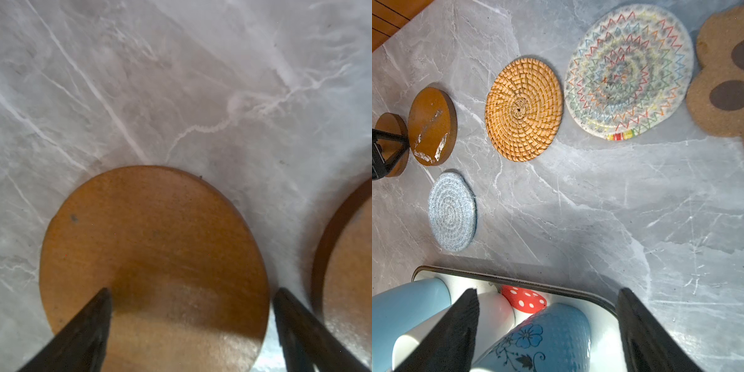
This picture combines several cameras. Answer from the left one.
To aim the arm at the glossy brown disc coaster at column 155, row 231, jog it 1.6 centimetres to the left and 2.8 centimetres up.
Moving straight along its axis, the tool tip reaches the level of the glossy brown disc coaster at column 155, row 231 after 1.2 centimetres.
